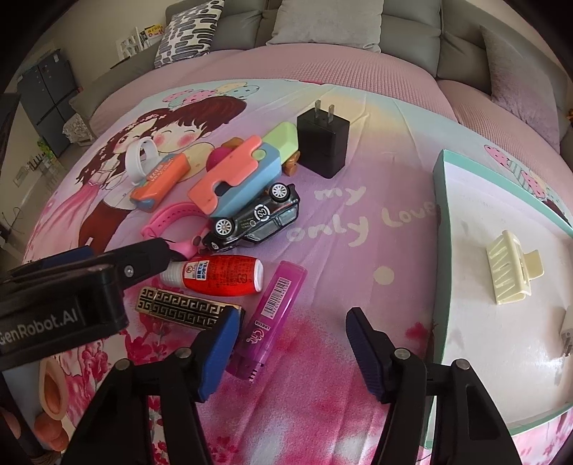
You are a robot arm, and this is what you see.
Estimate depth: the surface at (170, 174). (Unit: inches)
approximately 7.3 inches
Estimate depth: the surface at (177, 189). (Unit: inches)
approximately 7.7 inches
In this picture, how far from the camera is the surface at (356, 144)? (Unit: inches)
approximately 8.0 inches
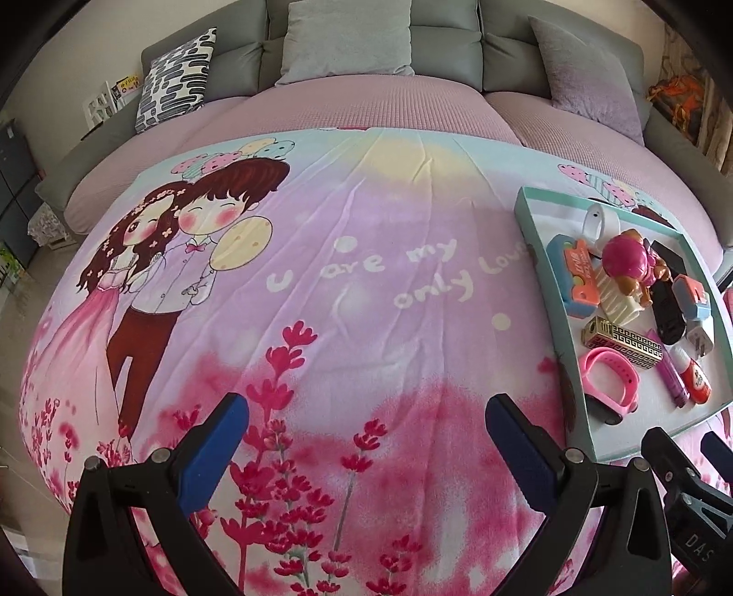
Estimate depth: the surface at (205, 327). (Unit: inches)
approximately 7.4 inches
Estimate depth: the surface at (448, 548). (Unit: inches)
approximately 4.2 inches
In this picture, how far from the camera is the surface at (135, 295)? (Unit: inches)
approximately 8.3 inches
